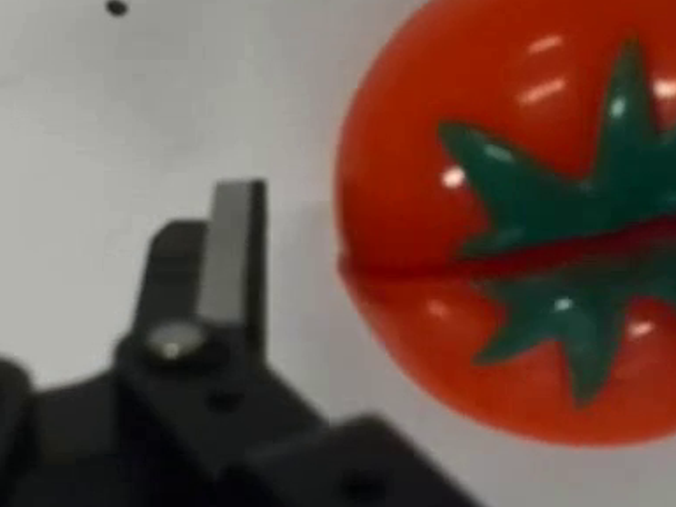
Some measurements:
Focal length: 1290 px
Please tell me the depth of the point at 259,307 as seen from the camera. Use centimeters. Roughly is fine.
14 cm.
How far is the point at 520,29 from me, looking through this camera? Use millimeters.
143 mm.
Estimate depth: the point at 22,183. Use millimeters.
195 mm.
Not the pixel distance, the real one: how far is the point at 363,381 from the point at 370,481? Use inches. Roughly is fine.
4 in.
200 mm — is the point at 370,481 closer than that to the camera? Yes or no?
Yes.
